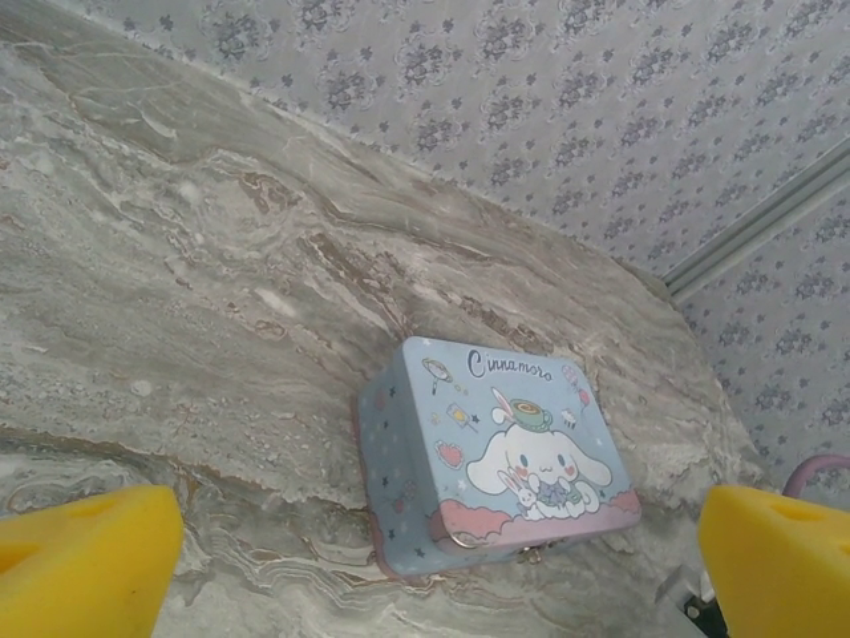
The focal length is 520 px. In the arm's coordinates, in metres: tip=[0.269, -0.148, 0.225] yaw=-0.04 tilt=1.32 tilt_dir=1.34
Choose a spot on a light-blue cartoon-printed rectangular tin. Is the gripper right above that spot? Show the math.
Light-blue cartoon-printed rectangular tin: pixel (498, 452)
Spot straight below the gripper: below the picture
Error right in the picture ≈ 0.148 m
Error up in the picture ≈ 0.131 m
Picture right, in the arm's axes = (cos(yaw), sin(yaw)) = (cos(-0.04), sin(-0.04)) = (0.999, -0.040)
Picture up, in the arm's axes = (-sin(yaw), cos(yaw)) = (0.040, 0.999)
Move = error right × picture right + error up × picture up = 0.148 × (0.999, -0.040) + 0.131 × (0.040, 0.999) = (0.153, 0.125) m
New position = tip + move = (0.269, -0.148) + (0.153, 0.125) = (0.422, -0.023) m
Length of the move = √(0.153² + 0.125²) = 0.198 m
Lined up (within 0.02 m)? 0.198 ≥ 0.02, so no
